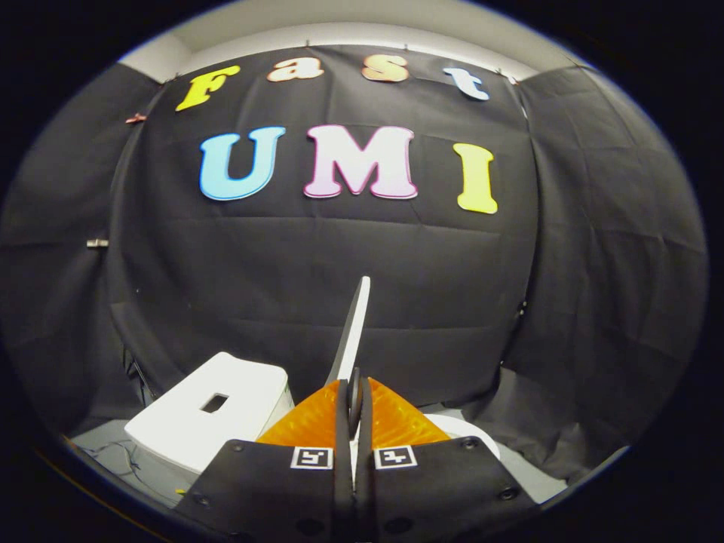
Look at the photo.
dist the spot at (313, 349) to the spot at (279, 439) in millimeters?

739

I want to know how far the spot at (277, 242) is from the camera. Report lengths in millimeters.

727

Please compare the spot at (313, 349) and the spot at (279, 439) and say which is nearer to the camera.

spot at (279, 439)

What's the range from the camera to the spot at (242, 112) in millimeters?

686

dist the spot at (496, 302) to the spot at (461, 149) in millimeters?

644

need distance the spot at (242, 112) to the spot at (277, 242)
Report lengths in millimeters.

649

